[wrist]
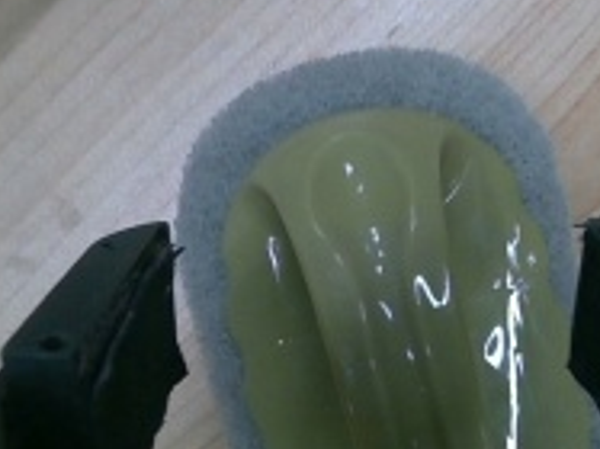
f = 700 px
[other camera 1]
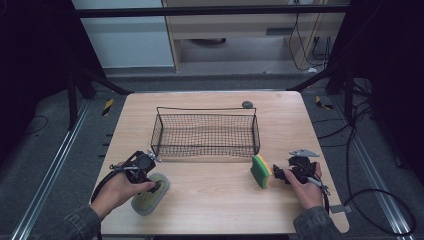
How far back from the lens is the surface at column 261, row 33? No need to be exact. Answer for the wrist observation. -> about 16 cm
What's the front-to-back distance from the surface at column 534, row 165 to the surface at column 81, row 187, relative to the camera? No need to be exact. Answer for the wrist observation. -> about 2 cm
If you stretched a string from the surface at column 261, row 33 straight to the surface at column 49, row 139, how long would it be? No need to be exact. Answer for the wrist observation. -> about 6 cm
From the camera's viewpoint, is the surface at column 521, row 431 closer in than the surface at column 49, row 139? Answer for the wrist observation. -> yes
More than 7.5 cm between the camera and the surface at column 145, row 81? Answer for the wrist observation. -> yes
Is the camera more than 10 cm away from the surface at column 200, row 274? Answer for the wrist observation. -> yes
